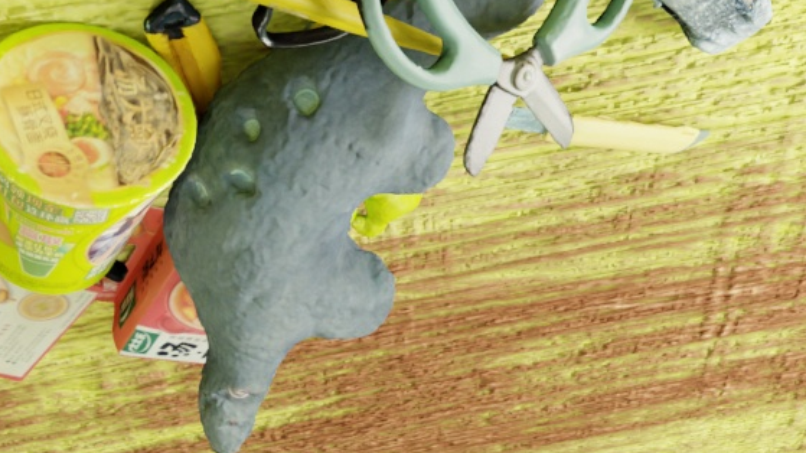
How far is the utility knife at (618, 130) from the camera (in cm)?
75.5
